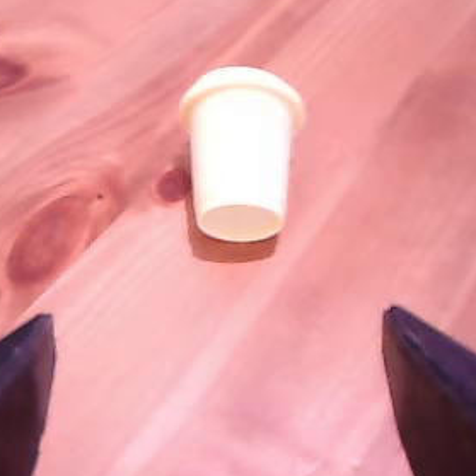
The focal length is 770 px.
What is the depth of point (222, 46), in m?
0.28
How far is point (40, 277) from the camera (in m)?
0.22
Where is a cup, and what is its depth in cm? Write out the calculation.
Position in the image: (241, 113)
Endpoints: (243, 67), (243, 241)
Size in pixels = 241 − 67 = 174 px
True size ≈ 4.9 cm
Depth = focal length × true size / size in pixels = 770 × 4.9 / 174 = 21.7 cm
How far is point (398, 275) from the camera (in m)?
0.21
